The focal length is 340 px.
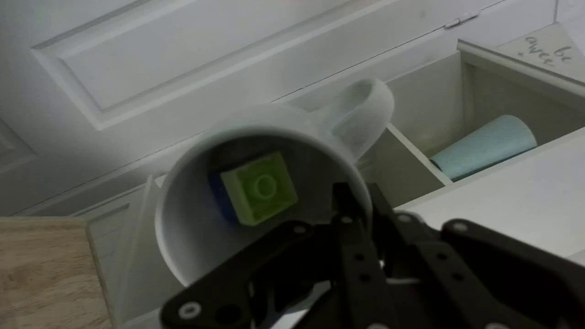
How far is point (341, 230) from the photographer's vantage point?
12.0 centimetres

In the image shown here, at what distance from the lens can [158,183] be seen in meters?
0.760

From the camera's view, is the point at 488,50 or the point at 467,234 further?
the point at 488,50

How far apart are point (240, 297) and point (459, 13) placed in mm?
1046

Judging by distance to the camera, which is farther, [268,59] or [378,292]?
[268,59]

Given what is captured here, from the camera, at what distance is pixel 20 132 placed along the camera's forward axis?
2.592 feet

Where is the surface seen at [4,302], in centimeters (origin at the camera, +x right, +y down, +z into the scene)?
(-21.5, 10.1, 24.9)

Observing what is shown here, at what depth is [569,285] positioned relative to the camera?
0.091 metres

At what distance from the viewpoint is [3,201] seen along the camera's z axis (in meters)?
0.877

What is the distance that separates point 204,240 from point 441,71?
30.44 inches

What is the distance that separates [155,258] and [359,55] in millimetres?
699

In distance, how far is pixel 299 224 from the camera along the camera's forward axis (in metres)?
0.120

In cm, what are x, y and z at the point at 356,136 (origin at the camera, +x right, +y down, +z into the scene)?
(3.1, -1.5, 16.6)

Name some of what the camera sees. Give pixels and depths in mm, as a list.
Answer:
- green block (263, 188): 200 mm

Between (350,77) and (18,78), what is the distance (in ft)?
2.555

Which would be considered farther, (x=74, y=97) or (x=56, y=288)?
(x=74, y=97)

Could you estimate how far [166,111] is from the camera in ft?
2.803

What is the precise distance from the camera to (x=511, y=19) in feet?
3.161
